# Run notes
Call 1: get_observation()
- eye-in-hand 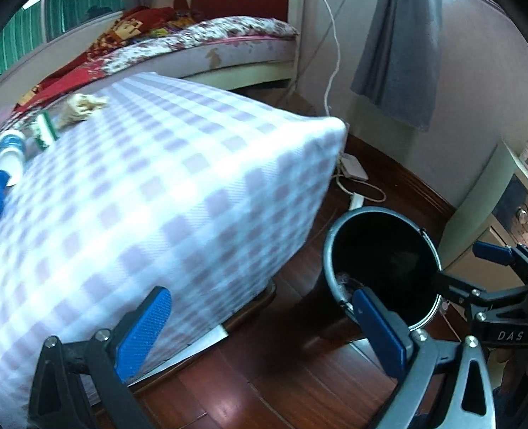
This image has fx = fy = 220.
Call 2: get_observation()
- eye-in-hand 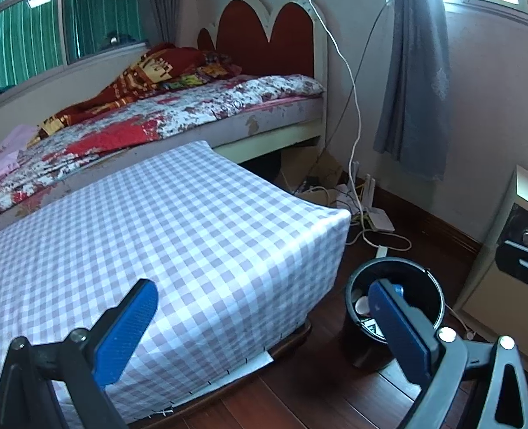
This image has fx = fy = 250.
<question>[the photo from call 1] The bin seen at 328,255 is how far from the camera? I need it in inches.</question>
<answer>12.4 inches</answer>
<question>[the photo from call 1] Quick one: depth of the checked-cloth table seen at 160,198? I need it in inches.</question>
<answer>4.5 inches</answer>
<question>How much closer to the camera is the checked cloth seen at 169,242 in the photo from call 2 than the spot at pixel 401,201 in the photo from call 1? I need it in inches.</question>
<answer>14.4 inches</answer>
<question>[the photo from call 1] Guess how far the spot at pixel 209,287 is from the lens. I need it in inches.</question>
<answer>7.2 inches</answer>
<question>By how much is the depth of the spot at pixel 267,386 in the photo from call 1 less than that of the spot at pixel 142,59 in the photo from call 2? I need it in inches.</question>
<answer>42.6 inches</answer>
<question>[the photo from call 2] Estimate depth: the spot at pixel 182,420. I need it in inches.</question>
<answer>17.7 inches</answer>
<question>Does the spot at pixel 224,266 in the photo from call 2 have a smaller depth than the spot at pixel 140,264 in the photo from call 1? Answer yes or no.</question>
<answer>no</answer>
